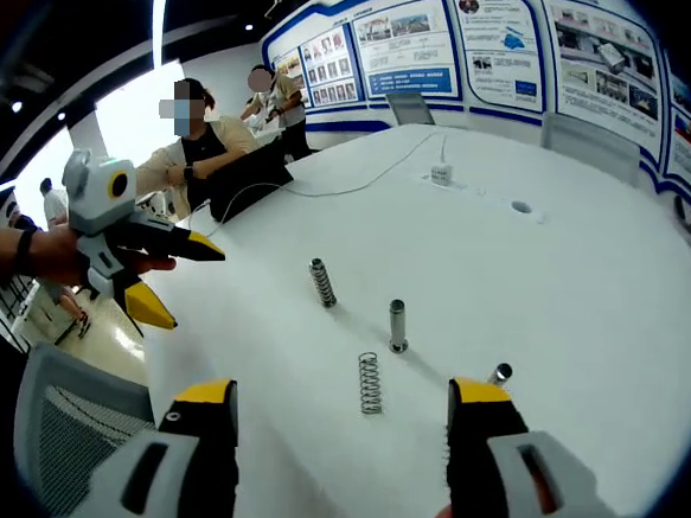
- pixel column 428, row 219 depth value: 36.2 cm
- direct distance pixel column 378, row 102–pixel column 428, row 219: 261.3 cm
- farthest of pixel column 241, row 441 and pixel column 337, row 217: pixel column 337, row 217
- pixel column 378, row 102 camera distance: 235.5 cm
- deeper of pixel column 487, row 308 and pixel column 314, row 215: pixel column 314, row 215
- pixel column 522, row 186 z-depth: 40.4 cm
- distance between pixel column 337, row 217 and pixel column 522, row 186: 38.6 cm
